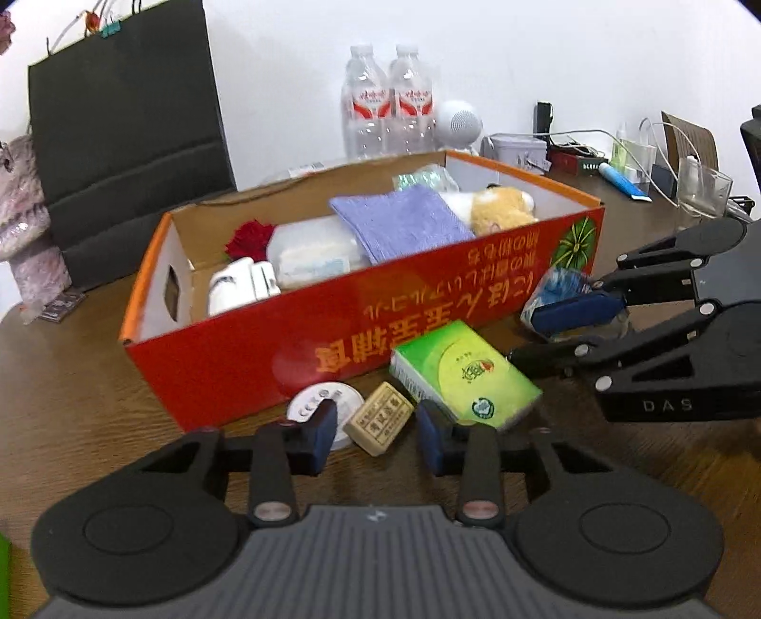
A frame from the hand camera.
Prompt: Please report the distance between the lens and the tan plush toy at [503, 209].
Response: About 26.2 cm.

Prompt: Judging by the image, how wide do you think the tan block at [377, 423] is?
Response: Probably around 2.2 cm.

Prompt: Tell me which of the tan block at [377, 423] and the black paper bag at [124, 119] is more distant from the lens.
Response: The black paper bag, by depth.

Prompt: From the camera's point of view, is the green carton at [466, 372] or the lilac towel at [399, 223] farther away?
Response: The lilac towel sits farther back.

